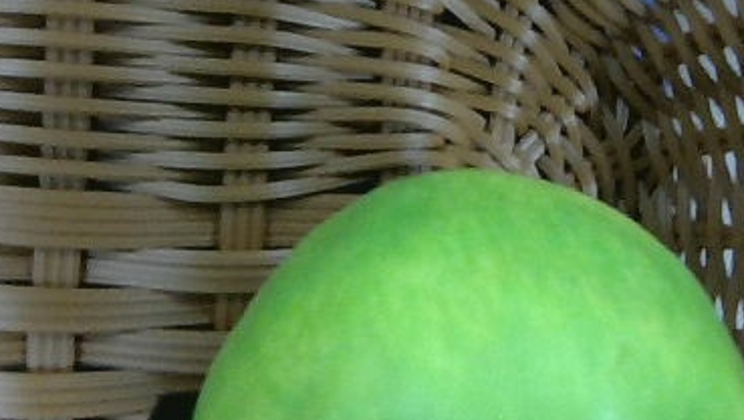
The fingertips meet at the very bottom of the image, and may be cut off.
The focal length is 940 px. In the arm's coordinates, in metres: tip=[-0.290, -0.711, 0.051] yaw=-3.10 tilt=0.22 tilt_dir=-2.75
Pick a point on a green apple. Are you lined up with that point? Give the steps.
Green apple: at (480, 382)
Going straight down, the gripper lands at: (415, 352)
Error right in the picture ≈ -0.010 m, after correcting for the viewing angle (in raw pixels, the point is right of the landing spot)
Error up in the picture ≈ 0.022 m, after correcting for the viewing angle (in raw pixels, the point is below the landing spot)
Picture right, in the arm's axes = (cos(yaw), sin(yaw)) = (cos(-3.10), sin(-3.10)) = (-0.999, -0.042)
Picture up, in the arm's axes = (-sin(yaw), cos(yaw)) = (0.042, -0.999)
Move = error right × picture right + error up × picture up = -0.010 × (-0.999, -0.042) + 0.022 × (0.042, -0.999) = (0.011, -0.022) m
Goal = tip + move = (-0.290, -0.711) + (0.011, -0.022) = (-0.279, -0.733) m
Distance to move = √(0.011² + (-0.022)²) = 0.025 m
Lined up (within 0.02 m)? 0.025 ≥ 0.02, so no
